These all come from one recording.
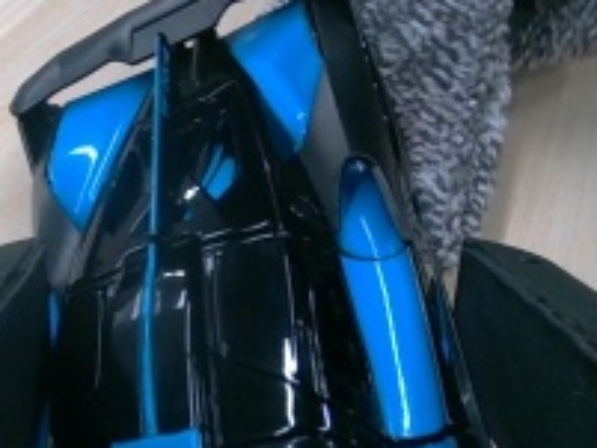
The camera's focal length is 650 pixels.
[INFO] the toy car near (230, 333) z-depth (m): 0.078
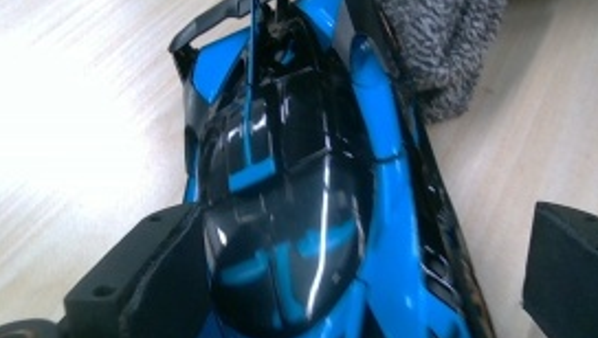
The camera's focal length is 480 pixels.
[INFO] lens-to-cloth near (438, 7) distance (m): 0.139
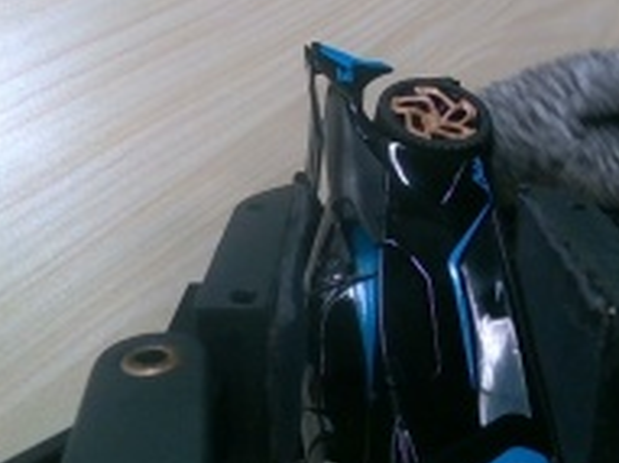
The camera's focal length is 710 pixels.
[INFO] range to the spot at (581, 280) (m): 0.077
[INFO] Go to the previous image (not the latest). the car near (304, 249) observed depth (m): 0.087
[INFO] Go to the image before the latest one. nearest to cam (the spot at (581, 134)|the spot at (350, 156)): spot at (350, 156)
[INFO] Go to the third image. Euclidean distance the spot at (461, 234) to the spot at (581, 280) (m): 0.020
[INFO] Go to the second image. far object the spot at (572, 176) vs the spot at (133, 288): spot at (572, 176)
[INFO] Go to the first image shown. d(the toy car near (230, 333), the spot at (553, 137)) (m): 0.140
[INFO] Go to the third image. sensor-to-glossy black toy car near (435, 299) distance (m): 0.091
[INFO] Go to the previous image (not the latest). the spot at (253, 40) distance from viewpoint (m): 0.122
